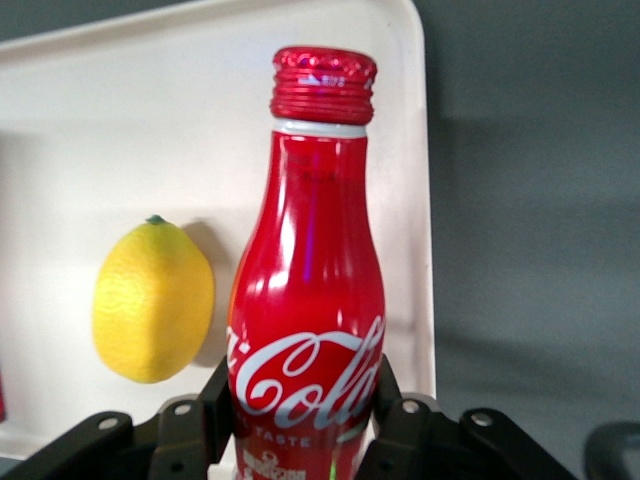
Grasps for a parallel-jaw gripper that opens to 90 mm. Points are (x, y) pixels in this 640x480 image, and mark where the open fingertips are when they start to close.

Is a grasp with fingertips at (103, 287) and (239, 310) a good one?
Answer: Yes

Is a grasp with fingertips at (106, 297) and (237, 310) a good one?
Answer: Yes

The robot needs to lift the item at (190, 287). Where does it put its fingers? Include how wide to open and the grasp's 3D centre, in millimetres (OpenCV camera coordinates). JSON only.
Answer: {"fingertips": [[134, 209], [189, 376]], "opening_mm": 89, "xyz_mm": [-81, 27, 192]}

